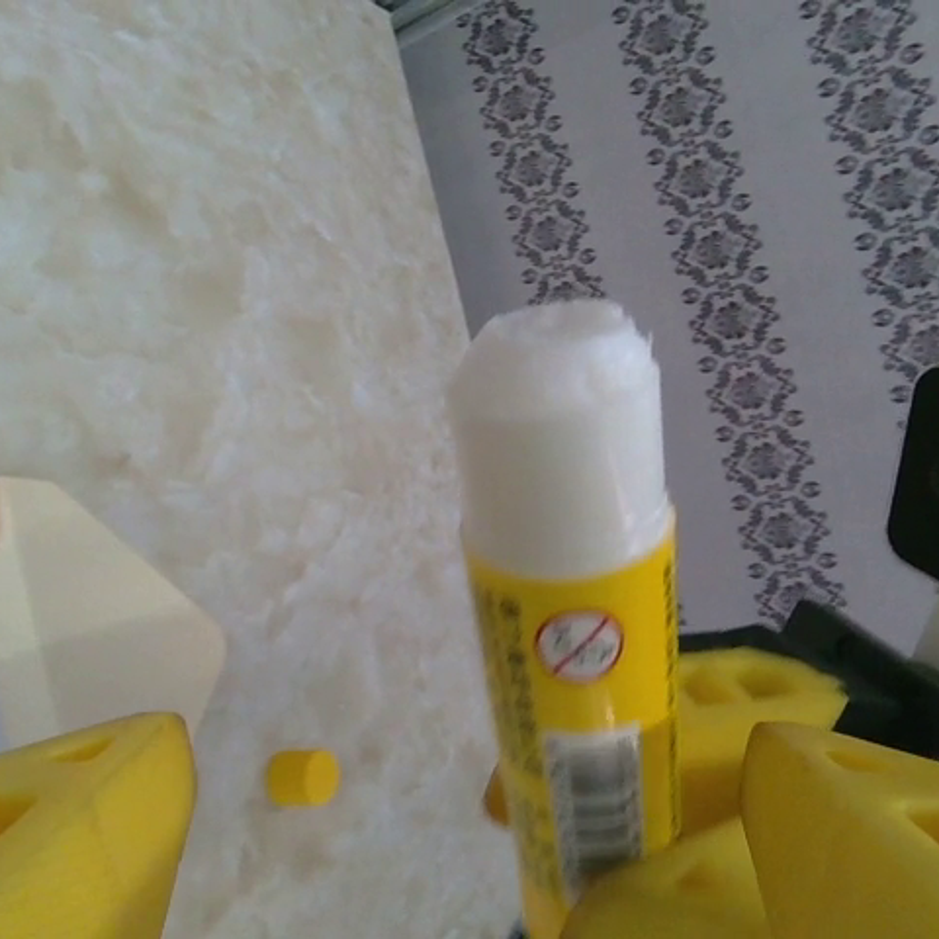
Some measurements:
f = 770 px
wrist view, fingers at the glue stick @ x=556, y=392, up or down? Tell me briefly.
Shift up.
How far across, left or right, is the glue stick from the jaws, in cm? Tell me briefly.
It's 0.8 cm right.
